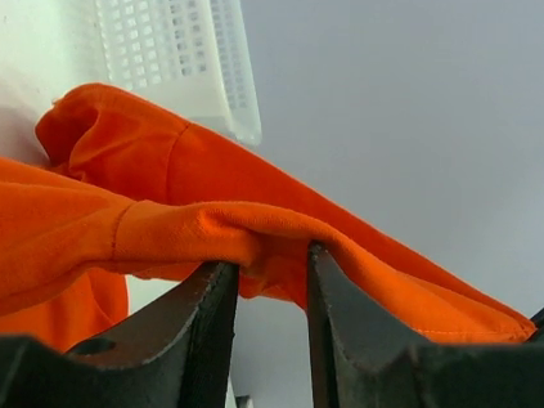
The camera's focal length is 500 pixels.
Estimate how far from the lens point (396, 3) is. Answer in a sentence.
Judging by eye, point (396, 3) is 0.664 m from the camera.
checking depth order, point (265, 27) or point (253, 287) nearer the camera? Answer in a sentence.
When point (265, 27) and point (253, 287) are compared by distance to the camera, the closer is point (253, 287).
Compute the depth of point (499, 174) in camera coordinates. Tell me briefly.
The camera is separated from point (499, 174) by 0.688 m.
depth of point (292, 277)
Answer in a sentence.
From where the picture was taken, point (292, 277) is about 0.157 m away.
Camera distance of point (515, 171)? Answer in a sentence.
Seen from the camera, point (515, 171) lies at a depth of 0.686 m.
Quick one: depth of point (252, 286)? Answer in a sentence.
Relative to the camera, point (252, 286) sits at a depth of 0.160 m.
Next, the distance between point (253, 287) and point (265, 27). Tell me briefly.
distance from point (253, 287) to point (265, 27) is roughly 0.586 m
